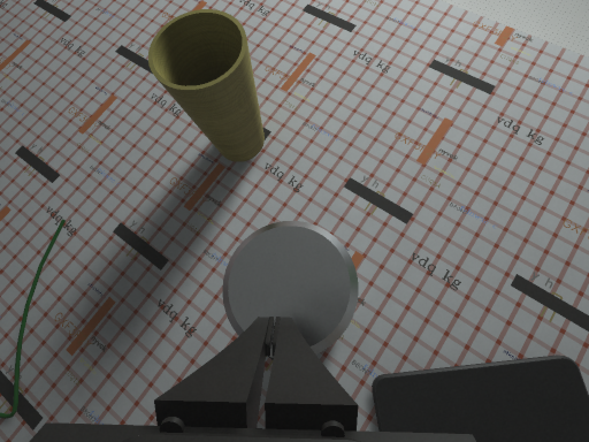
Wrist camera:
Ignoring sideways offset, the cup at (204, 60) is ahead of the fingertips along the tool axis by 0.168 meters.
